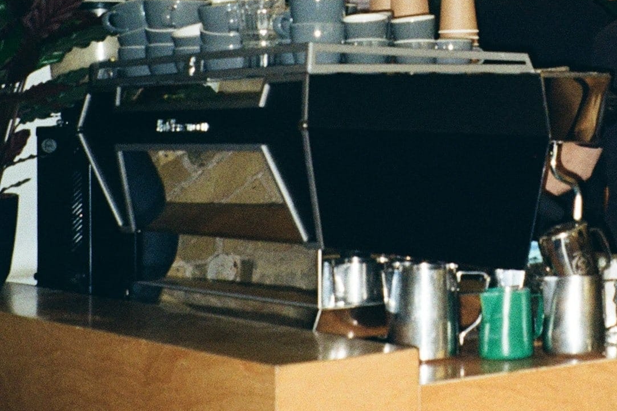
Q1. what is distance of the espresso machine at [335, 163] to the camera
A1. Roughly 2.896 m.

